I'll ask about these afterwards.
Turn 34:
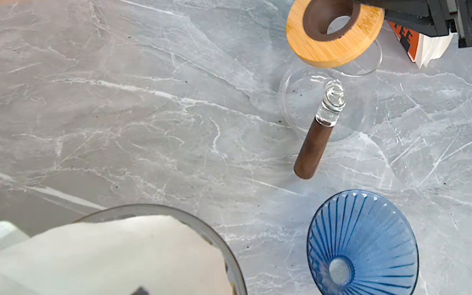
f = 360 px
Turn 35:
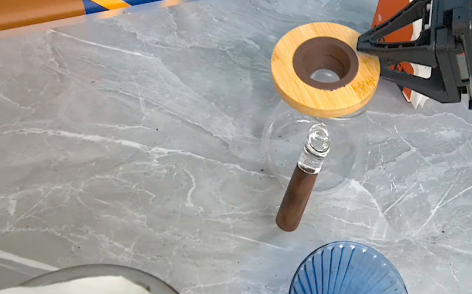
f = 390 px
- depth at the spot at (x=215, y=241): 0.393 m.
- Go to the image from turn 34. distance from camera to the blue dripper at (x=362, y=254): 0.339 m.
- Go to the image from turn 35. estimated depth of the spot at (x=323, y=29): 0.363 m.
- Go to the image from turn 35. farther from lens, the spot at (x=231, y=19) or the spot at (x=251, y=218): The spot at (x=231, y=19).
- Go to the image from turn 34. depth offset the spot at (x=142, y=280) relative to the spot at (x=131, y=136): -0.251 m.
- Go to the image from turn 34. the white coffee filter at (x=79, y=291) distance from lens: 0.164 m.
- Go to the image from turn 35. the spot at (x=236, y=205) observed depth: 0.414 m.
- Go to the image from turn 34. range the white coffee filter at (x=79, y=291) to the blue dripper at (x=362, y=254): 0.253 m.
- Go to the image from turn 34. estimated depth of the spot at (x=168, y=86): 0.448 m.
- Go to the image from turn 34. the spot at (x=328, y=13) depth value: 0.346 m.
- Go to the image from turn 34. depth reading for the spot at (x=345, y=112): 0.439 m.
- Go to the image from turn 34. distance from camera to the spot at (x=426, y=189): 0.395 m.
